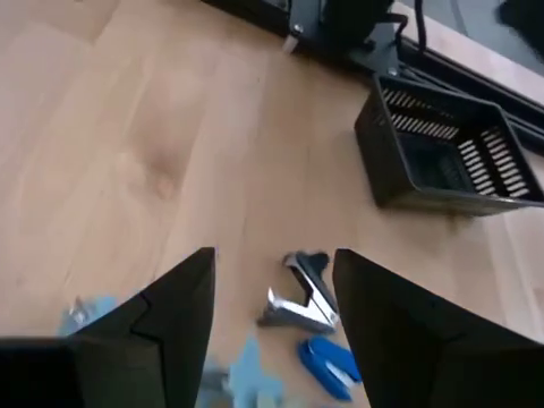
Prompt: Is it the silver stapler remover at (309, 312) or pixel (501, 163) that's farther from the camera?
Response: Pixel (501, 163).

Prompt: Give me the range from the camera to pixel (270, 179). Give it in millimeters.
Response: 280 millimeters.

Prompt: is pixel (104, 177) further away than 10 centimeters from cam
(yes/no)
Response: Yes.

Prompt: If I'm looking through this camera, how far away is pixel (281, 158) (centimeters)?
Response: 29.5 centimeters.

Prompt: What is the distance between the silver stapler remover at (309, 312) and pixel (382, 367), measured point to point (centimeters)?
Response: 14.7 centimeters.

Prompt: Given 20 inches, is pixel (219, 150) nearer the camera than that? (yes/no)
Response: Yes.

